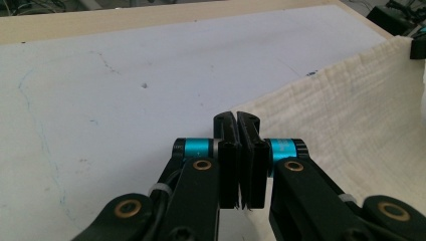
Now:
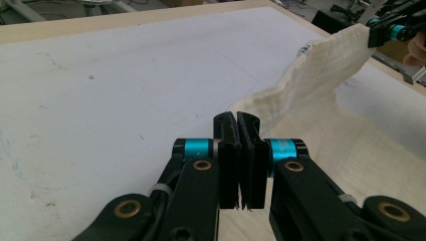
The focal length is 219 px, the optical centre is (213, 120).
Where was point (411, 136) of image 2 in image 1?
out of view
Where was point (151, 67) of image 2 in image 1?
[209, 77]
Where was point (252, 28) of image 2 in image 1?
[318, 32]
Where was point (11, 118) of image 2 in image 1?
[60, 134]
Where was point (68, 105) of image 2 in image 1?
[120, 122]
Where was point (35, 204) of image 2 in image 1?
out of view
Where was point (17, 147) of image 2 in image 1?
[65, 173]
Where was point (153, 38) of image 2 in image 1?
[211, 39]
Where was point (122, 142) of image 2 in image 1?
hidden
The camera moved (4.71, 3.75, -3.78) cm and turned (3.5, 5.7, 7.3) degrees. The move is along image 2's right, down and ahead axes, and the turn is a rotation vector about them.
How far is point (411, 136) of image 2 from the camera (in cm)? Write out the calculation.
Same point in image 1: out of view, so can't triangulate
Depth by eye: about 32.9 cm
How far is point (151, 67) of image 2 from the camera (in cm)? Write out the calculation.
Same point in image 1: (209, 77)
Lens distortion: small
Corrected for the turn = (209, 77) rotated by (-3.5, -5.7, -7.3) degrees = (183, 93)
Disparity in x = 183 - 151 = 32 px
Pixels from centre = 183 - 213 = -30 px
Depth = (focal length * move right - pixels from centre * move ahead) / disparity = (219 * 4.71 - (-30) * (-3.78)) / 32 = (1031.49 - 113.4) / 32 = 918.09 / 32 = 28.7 cm
